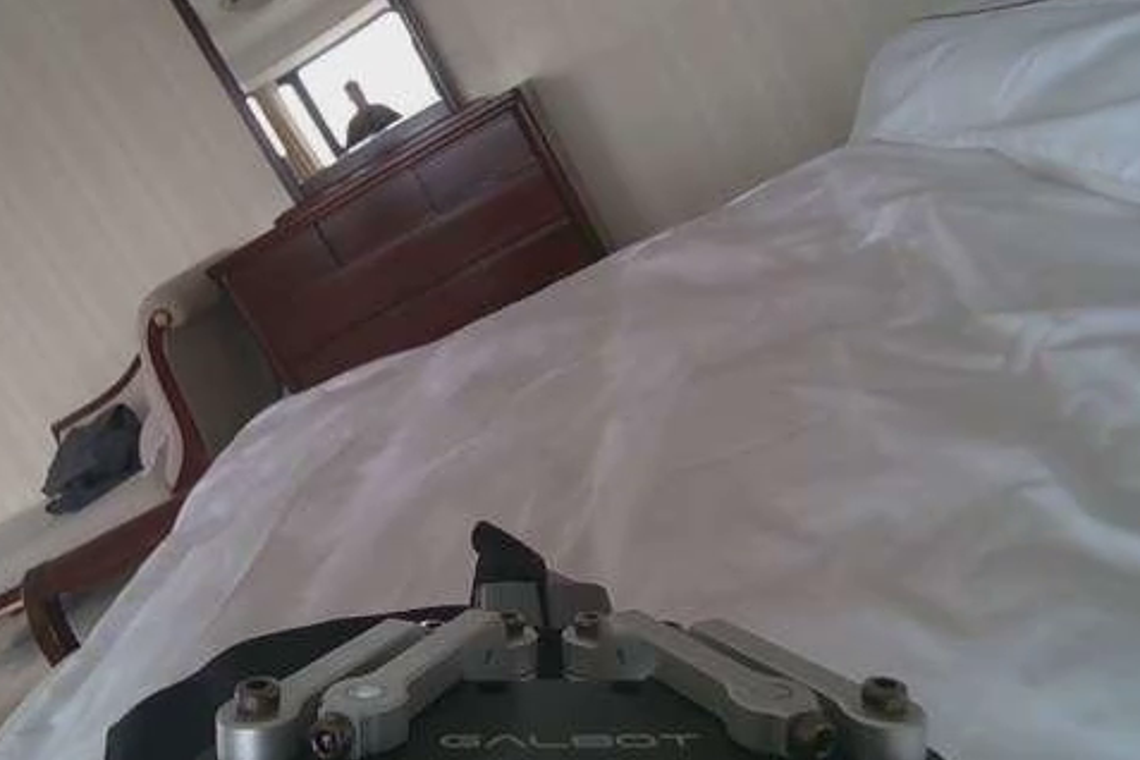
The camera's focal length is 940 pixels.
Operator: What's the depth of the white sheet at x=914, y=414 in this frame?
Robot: 0.566 m from the camera.
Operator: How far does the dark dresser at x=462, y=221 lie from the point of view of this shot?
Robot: It's roughly 2.858 m from the lens.
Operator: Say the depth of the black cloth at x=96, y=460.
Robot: About 3.172 m.
